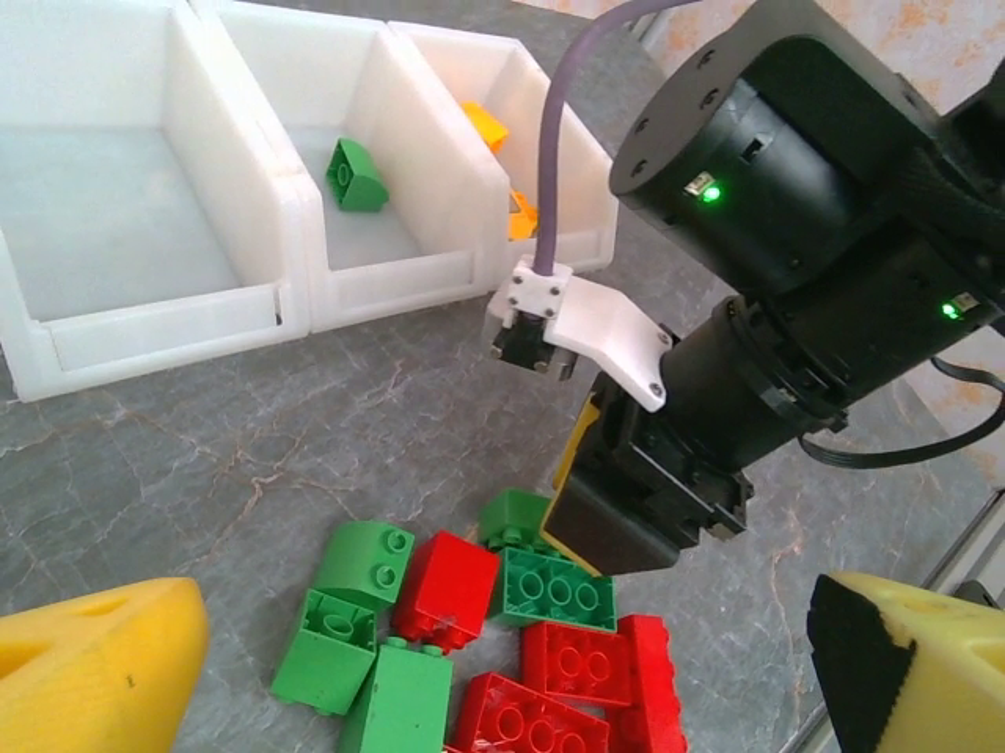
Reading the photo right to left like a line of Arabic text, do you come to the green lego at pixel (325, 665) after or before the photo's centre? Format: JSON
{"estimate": "after"}
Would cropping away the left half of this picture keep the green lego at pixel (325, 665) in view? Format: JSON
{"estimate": "no"}
